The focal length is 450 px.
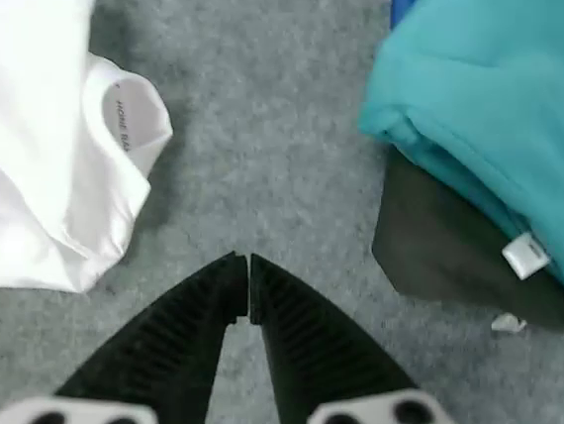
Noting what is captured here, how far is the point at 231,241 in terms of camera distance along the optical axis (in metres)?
0.224

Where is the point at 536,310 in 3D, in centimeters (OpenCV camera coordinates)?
(10.7, 4.1, 19.3)

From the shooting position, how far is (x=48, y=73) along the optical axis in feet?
0.607

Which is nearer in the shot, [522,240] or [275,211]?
[522,240]

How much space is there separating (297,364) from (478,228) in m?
0.122

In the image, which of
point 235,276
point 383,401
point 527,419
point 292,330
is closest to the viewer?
point 383,401

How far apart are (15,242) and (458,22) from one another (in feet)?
0.697

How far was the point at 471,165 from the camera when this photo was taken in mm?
162

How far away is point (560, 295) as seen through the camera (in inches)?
7.53

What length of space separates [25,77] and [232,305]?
0.141 m

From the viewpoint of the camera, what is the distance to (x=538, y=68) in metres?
0.179

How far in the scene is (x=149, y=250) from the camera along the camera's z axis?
0.221 m

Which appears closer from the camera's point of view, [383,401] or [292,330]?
[383,401]

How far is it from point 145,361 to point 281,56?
0.160 metres

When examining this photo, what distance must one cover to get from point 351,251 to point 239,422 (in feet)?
0.365

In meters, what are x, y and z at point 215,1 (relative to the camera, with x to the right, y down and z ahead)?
(-0.030, -0.095, 0.203)

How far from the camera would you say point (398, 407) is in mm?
79

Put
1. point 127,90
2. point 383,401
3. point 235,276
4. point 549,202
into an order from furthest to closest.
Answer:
point 127,90
point 549,202
point 235,276
point 383,401

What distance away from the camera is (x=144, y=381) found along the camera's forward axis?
0.084 m

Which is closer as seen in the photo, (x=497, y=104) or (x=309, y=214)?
(x=497, y=104)

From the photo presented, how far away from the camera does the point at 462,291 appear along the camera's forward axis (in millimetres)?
187

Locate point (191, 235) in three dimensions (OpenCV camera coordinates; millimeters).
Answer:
(-45, 12, 222)

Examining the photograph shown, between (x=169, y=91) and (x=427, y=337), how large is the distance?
184 millimetres
